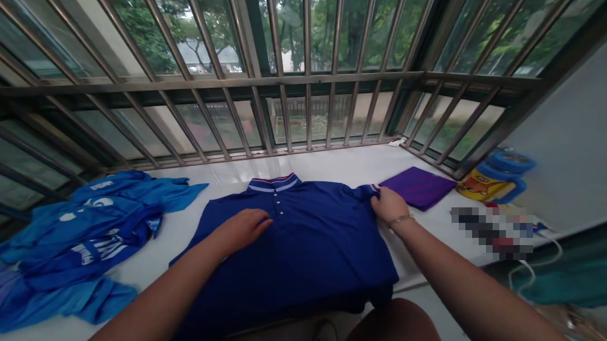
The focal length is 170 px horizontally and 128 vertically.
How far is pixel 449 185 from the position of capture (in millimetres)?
618

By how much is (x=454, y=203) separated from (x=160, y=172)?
3.882 ft

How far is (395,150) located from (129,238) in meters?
1.050

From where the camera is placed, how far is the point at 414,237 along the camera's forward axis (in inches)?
14.54

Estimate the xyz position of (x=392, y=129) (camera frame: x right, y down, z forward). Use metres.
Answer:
(0.518, -0.316, 0.962)

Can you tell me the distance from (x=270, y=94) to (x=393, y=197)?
0.654 m

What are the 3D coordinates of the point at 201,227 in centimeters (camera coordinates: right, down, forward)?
(-29.5, 22.0, 53.0)

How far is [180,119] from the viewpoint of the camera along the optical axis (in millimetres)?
640

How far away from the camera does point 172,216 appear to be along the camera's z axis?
59.2cm

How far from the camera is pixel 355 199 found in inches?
23.42

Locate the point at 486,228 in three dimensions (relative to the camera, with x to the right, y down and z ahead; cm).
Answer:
(52.1, 21.8, 49.4)

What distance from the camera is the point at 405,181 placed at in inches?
24.65

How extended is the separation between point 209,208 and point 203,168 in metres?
0.353

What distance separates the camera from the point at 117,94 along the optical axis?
539 mm

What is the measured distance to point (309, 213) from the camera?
0.557 metres

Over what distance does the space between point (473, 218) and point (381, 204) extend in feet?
1.024

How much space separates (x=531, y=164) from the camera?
46.7 centimetres
